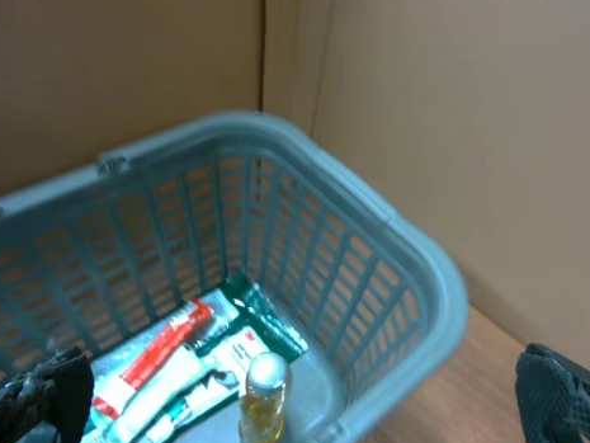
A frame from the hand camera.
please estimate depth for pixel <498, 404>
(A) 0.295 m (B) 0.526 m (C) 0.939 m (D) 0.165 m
B
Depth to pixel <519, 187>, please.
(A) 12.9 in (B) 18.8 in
B
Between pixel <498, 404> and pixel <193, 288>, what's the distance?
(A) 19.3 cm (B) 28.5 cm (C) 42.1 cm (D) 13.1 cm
C
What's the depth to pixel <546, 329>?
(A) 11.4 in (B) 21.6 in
B
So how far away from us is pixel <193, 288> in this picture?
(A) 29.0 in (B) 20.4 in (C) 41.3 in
B
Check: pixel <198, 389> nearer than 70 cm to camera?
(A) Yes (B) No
A
